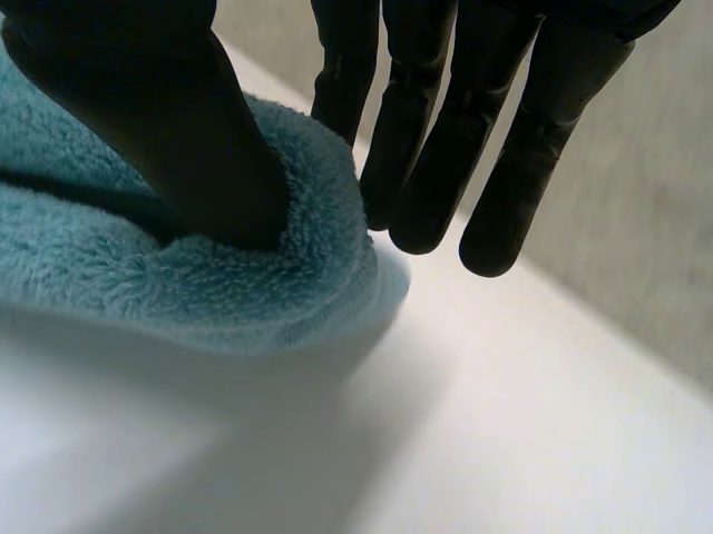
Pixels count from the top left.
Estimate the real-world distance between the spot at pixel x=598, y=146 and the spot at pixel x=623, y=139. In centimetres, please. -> ~2.6 cm.
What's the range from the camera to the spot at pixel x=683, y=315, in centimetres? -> ~52.4 cm.
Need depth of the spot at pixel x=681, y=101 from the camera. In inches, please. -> ~19.0 in.
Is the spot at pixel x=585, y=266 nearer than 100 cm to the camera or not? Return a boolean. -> True
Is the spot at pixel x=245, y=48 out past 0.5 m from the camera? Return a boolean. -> True
